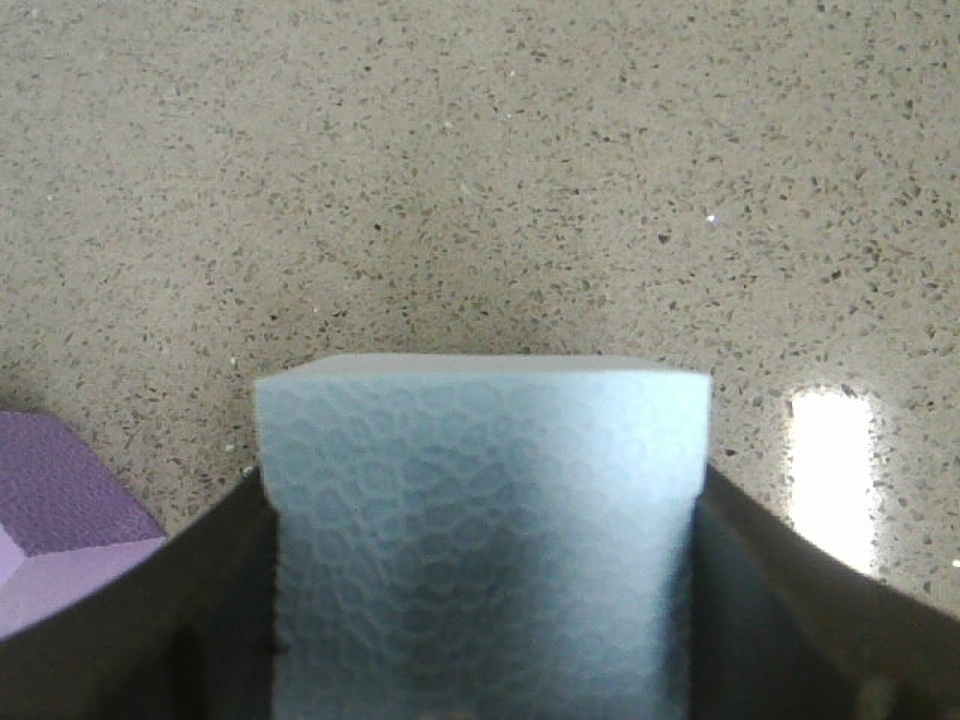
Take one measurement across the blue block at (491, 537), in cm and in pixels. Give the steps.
True size ~ 5.3 cm
Edge pixels: (279, 537), (689, 537)
Size in the image = 689 - 279 = 410 px
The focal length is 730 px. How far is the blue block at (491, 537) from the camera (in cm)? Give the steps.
Depth = focal length * true size / size in the image = 730 * 5.3 / 410 = 9.4 cm
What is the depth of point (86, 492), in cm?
22.4
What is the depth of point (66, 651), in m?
0.07
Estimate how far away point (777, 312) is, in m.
0.22
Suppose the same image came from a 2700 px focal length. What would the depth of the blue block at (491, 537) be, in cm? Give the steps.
Depth = focal length * true size / size in the image = 2700 * 5.3 / 410 = 34.9 cm
